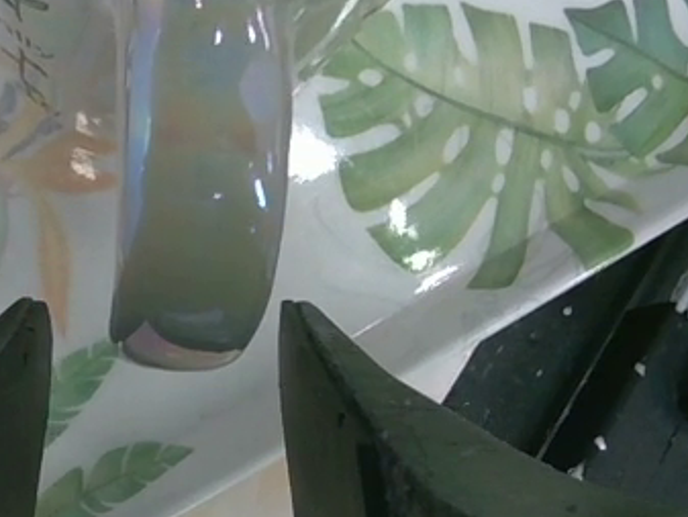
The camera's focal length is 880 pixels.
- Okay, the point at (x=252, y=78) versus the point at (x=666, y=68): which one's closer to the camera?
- the point at (x=252, y=78)
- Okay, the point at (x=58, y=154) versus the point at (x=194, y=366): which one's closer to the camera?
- the point at (x=194, y=366)
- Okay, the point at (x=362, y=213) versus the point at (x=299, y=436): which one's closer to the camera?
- the point at (x=299, y=436)
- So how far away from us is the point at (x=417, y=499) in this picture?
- roughly 8 centimetres
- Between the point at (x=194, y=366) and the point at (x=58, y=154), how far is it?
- roughly 10 centimetres
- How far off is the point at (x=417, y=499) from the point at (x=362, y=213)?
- roughly 14 centimetres
